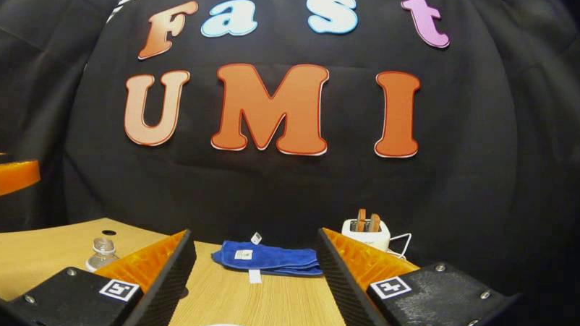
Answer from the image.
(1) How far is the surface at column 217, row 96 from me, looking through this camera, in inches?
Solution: 28.1 inches
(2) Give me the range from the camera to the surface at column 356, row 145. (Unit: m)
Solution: 0.681 metres
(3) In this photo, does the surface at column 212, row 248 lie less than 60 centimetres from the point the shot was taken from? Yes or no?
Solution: no
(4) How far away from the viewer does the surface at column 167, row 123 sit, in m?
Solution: 0.717 metres
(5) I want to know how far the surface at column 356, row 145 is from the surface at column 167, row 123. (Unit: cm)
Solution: 64.0 centimetres
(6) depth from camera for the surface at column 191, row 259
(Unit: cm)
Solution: 13.0 centimetres
